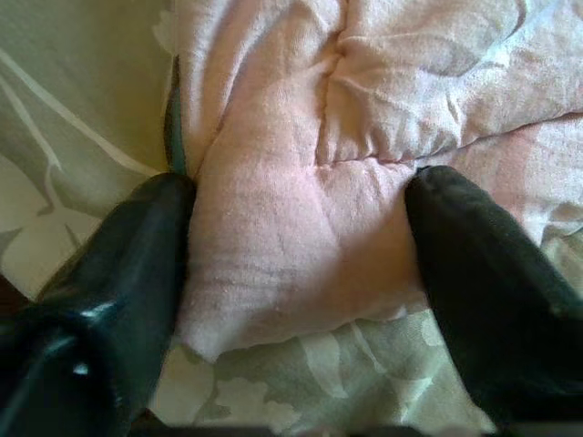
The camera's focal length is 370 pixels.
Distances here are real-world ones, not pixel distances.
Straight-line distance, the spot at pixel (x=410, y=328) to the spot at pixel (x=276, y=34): 86 mm.
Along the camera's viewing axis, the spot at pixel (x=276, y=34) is 81 mm out.
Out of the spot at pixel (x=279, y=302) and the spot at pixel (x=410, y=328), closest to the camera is the spot at pixel (x=279, y=302).
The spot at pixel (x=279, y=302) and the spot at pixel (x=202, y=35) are 62 mm apart.
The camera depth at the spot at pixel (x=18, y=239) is 91 mm.
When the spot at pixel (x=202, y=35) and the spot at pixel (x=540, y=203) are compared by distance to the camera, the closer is the spot at pixel (x=202, y=35).
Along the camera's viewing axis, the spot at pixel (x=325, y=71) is 85 mm out.
